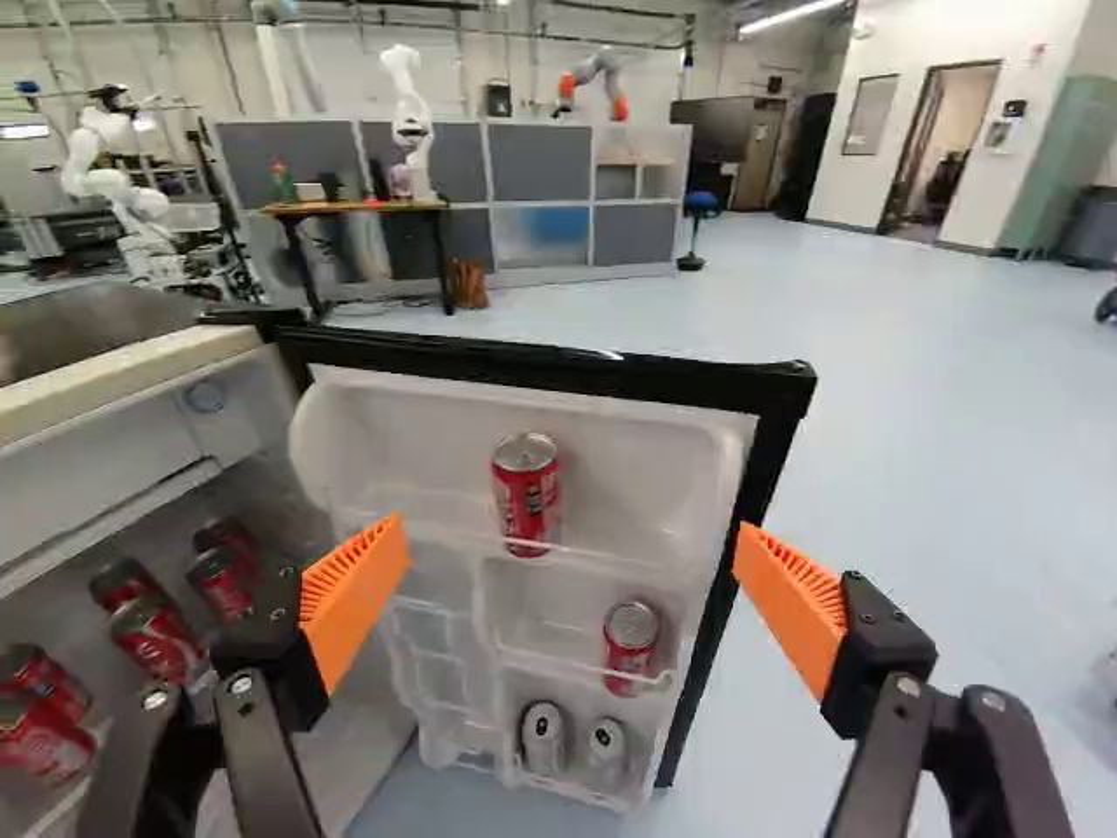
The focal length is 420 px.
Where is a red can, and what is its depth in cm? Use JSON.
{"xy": [526, 493], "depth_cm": 33.8}
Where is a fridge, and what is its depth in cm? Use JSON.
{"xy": [140, 376], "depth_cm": 31.7}
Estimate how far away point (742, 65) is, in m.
7.386
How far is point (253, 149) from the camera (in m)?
2.488
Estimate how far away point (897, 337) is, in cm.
274.5
